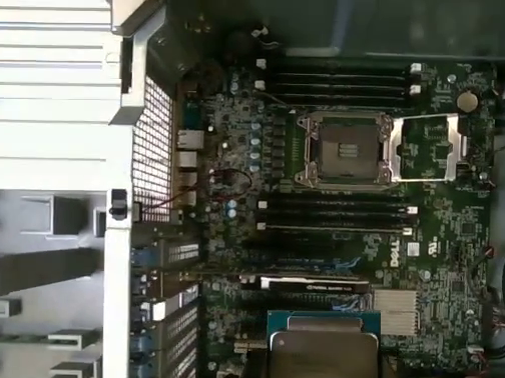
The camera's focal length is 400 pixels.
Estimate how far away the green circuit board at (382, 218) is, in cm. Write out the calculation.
Real size ≈ 28.8 cm
Opposite edges: (199, 227), (488, 214)
Size in the image = √((488 − 199)² + (227 − 214)²) = 289 px
Distance = focal length × real size ÷ size in the image = 400 × 28.8 ÷ 289 = 39.9 cm
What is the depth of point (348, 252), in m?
0.395
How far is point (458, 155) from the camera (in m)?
0.356
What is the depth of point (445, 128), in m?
0.388
